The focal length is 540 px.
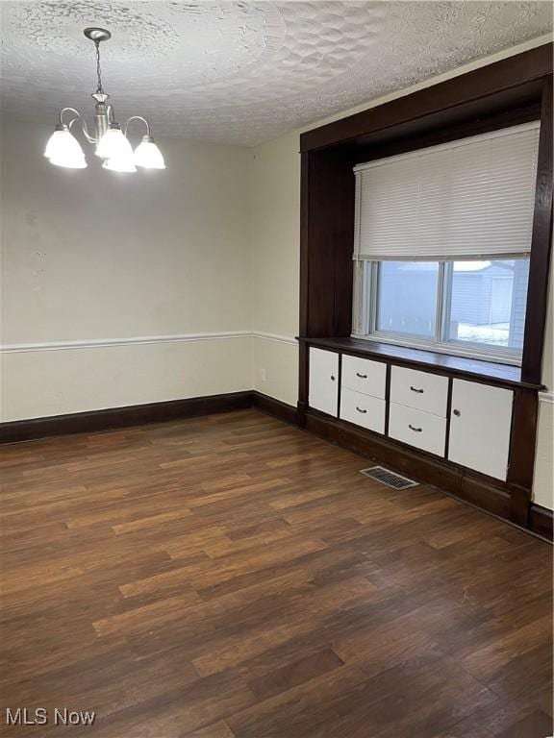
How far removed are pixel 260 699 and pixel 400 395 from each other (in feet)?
7.72

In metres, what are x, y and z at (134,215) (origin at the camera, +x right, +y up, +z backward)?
(-1.23, 1.32, -4.62)

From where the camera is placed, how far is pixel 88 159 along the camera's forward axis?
4375 millimetres

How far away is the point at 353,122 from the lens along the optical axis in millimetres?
3826

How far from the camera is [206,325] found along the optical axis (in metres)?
5.17

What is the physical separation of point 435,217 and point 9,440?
369 centimetres

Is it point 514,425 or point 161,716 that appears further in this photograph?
point 514,425

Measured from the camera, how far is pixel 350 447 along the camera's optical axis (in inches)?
166

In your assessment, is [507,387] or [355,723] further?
[507,387]

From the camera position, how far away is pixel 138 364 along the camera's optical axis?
15.9 feet

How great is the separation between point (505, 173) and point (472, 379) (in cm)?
128

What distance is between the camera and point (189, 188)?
4.86 m

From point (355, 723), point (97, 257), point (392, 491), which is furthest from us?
point (97, 257)

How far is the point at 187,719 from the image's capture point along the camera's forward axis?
67.3 inches

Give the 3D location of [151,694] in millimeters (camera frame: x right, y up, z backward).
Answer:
(-423, -1096, -1809)

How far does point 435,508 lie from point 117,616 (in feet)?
6.18

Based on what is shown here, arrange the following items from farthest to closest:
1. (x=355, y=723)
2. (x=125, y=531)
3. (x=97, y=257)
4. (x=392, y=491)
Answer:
(x=97, y=257) → (x=392, y=491) → (x=125, y=531) → (x=355, y=723)

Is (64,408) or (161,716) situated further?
(64,408)

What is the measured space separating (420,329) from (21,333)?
316cm

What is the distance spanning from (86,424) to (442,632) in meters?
3.44

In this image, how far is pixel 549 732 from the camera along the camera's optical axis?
1.67m

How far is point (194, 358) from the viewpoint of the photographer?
515cm

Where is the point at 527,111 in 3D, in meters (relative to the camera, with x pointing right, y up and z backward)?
(1.44, 1.48, -3.09)
